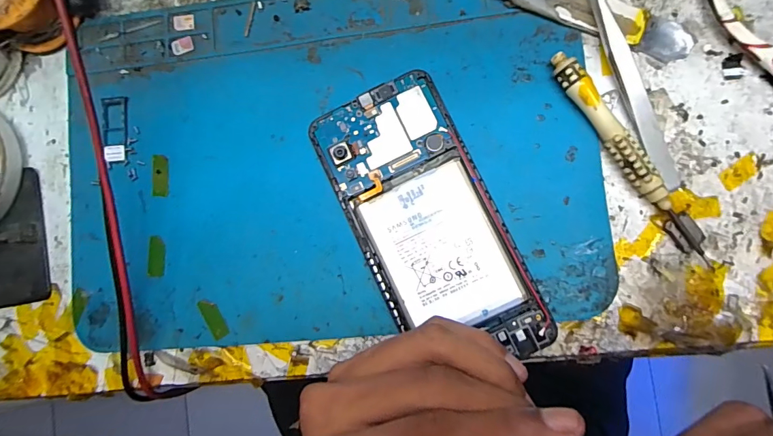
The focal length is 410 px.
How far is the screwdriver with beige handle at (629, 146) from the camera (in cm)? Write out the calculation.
Edges: (556, 53), (709, 266)
True span parallel to the image plane: about 13.2 cm
Span in the image = sqrt((709 - 556)^2 + (266 - 53)^2) = 262 px
Distance from the camera = focal length * true span / span in the image = 410 * 13.2 / 262 = 20.7 cm
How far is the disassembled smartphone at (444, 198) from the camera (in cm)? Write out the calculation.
Edges: (386, 82), (524, 358)
True span parallel to the image plane: about 16.3 cm
Span in the image = sqrt((524 - 386)^2 + (358 - 82)^2) = 309 px
Distance from the camera = focal length * true span / span in the image = 410 * 16.3 / 309 = 21.6 cm
